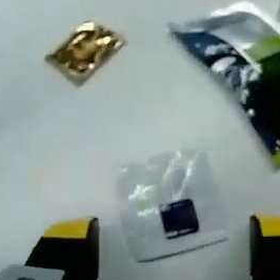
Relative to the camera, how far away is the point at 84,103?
175mm

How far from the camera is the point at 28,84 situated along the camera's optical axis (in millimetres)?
194

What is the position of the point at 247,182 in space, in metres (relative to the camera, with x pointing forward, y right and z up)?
(0.134, 0.071, -0.029)

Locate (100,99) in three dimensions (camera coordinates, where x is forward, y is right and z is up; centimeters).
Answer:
(17.4, -3.2, 3.2)

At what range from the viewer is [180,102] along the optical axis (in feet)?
0.535

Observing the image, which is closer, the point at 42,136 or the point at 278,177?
the point at 278,177

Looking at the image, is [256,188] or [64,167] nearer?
[256,188]

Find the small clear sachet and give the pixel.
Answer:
[168, 204]

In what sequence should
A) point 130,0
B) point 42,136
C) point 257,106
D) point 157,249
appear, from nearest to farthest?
point 157,249 → point 257,106 → point 42,136 → point 130,0

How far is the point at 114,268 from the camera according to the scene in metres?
0.126

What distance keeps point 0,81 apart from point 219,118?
22.2cm

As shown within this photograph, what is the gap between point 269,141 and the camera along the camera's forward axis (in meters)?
0.139

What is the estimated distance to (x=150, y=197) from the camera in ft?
0.460

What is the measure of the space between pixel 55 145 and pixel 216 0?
0.743 feet

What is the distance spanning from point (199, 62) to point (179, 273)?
0.524ft

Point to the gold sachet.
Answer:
[84,51]

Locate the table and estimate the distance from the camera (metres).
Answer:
(19,96), 0.190 metres

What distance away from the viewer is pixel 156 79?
17.4 centimetres

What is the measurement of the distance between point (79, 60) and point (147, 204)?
14.1cm

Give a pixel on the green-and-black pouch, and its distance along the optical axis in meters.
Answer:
(272, 83), 0.154 meters

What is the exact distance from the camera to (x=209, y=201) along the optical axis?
5.27 inches
